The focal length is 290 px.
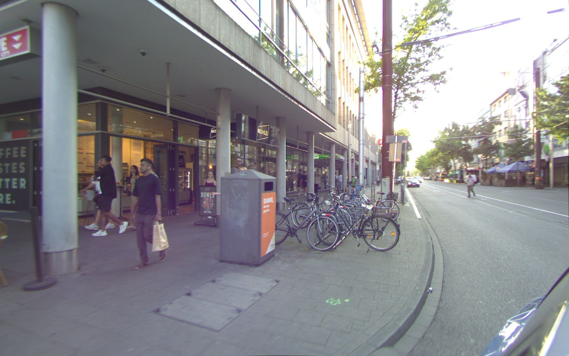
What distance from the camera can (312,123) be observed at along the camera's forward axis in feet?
46.9

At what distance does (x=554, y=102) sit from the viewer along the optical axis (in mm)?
26475

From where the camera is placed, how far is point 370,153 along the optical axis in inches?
1578

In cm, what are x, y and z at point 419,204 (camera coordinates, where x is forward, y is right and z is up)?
(1586, 749, -156)

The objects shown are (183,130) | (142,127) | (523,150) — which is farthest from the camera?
(523,150)

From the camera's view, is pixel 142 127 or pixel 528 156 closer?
pixel 142 127

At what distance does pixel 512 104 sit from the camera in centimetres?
5350

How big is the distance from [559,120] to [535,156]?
17117 millimetres

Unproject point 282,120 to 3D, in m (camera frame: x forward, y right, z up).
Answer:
(12.33, 0.06, 2.20)

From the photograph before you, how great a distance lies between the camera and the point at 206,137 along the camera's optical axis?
36.5ft

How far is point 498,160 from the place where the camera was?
174 ft

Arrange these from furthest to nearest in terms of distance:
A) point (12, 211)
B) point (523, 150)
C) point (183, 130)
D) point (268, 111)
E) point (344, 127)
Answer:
point (523, 150)
point (344, 127)
point (183, 130)
point (268, 111)
point (12, 211)

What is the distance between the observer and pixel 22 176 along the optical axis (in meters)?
28.9

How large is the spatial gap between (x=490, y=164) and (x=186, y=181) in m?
62.3

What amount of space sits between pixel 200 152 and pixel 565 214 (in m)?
15.4

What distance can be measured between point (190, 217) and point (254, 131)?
3.53 meters

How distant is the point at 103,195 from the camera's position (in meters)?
7.06

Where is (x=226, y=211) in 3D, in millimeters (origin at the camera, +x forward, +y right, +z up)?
(5006, -922, -596)

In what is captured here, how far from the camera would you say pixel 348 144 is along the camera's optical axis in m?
25.2

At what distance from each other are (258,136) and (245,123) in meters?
0.93

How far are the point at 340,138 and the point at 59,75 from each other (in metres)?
19.7

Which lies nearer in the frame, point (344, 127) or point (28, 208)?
point (28, 208)
